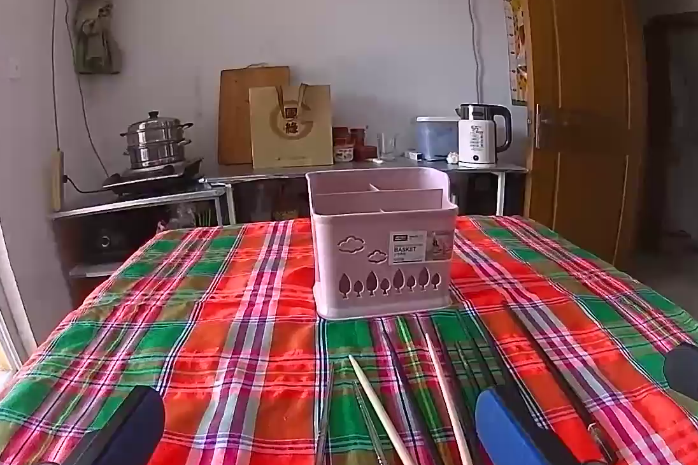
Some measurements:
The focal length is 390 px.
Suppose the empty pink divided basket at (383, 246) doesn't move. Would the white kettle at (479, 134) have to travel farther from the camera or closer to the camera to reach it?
closer
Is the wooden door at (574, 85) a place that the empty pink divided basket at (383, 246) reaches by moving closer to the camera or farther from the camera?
farther
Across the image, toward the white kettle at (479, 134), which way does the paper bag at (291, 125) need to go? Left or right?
right
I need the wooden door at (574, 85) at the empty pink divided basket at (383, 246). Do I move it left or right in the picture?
left
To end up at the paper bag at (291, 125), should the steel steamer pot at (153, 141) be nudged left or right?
right
